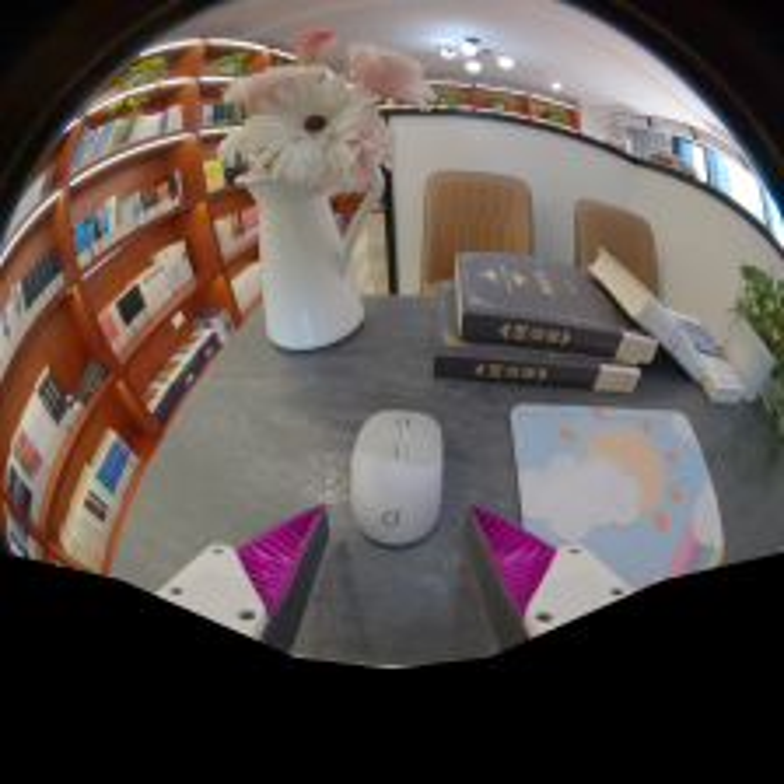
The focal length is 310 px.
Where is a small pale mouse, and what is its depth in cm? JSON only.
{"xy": [397, 456], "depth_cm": 19.6}
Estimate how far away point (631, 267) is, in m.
0.735
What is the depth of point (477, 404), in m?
0.275
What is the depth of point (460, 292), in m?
0.295
